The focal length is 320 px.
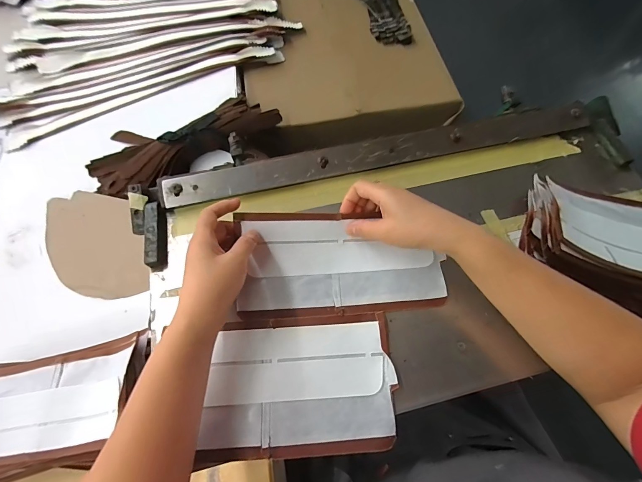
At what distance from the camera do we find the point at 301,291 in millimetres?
353

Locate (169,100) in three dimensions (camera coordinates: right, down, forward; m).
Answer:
(-0.306, -0.284, 0.671)

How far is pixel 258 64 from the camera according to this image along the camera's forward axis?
718 mm

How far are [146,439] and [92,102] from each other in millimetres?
705

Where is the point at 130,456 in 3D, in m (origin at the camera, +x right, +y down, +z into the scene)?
(-0.135, 0.153, 0.230)

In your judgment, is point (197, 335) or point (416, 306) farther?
point (416, 306)

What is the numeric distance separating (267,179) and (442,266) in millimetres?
235

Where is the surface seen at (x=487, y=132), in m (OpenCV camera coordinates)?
(0.223, -0.144, 0.426)

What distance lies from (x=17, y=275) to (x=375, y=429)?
1.875 feet

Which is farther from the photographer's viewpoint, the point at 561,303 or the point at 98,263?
the point at 98,263

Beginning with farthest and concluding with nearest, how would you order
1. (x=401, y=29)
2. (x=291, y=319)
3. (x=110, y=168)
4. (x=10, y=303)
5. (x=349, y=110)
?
(x=401, y=29)
(x=349, y=110)
(x=110, y=168)
(x=10, y=303)
(x=291, y=319)

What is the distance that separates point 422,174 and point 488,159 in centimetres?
9.4

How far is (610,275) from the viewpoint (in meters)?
0.313

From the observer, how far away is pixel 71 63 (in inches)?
28.18

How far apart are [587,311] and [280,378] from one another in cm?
27.3

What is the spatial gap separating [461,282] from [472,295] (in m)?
0.017

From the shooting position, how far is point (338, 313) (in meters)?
0.345

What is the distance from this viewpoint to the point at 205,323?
10.92 inches

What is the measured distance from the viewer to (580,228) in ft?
1.095

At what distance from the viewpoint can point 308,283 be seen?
357mm

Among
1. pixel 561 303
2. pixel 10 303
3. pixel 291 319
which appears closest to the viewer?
pixel 561 303

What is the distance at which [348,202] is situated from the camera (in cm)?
36.0

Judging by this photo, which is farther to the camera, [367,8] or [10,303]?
[367,8]
